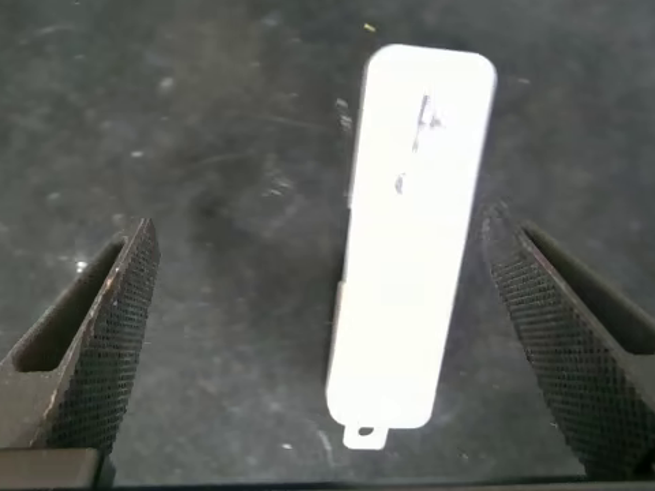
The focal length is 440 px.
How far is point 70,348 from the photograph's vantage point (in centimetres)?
7.5

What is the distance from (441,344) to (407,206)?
0.051 metres

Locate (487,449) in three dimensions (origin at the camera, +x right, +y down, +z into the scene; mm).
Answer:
(65, 84, 187)

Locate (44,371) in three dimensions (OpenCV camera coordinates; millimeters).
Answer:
(-51, 23, 74)

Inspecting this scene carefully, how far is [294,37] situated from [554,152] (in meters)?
0.096

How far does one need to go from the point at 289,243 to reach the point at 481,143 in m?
0.069

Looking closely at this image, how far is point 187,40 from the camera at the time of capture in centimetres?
12.9

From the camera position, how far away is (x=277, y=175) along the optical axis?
0.144 m

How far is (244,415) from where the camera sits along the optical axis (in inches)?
6.51

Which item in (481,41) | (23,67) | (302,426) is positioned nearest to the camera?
(23,67)

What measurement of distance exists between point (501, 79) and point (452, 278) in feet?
0.220

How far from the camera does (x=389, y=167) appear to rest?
0.467ft

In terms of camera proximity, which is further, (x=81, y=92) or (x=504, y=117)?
(x=504, y=117)

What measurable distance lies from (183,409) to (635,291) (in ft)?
0.579

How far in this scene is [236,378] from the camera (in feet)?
0.528

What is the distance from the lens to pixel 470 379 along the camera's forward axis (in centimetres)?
17.7

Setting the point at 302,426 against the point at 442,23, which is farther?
the point at 302,426

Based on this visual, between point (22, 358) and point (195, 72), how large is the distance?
94mm

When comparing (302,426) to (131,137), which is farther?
(302,426)

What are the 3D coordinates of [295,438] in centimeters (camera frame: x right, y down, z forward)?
(-1.3, 7.5, 17.2)

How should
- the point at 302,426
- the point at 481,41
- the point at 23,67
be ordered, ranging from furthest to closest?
the point at 302,426 > the point at 481,41 > the point at 23,67

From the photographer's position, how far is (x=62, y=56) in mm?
124

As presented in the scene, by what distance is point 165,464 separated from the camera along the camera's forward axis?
0.165 metres
